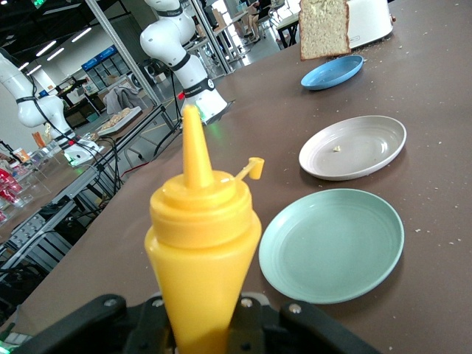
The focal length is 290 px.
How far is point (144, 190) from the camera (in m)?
0.901
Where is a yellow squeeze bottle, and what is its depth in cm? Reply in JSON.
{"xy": [203, 235], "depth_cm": 9.4}
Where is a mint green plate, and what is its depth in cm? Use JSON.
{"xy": [332, 246], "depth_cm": 40.5}
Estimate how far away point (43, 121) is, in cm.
155.7
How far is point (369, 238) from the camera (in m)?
0.386
